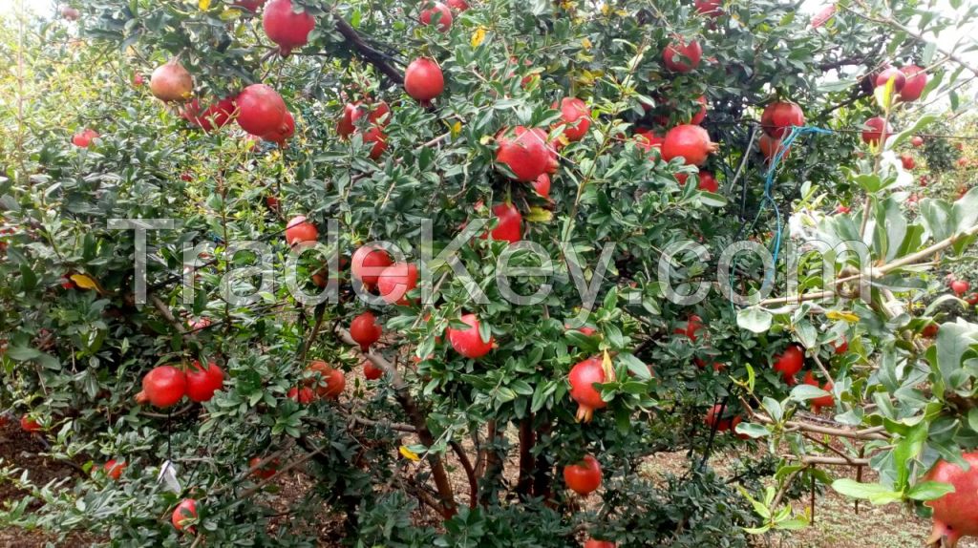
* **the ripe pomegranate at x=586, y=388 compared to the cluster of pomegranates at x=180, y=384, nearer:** the ripe pomegranate
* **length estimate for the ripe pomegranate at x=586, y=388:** 0.10 m
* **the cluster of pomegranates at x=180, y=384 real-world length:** 0.16 m
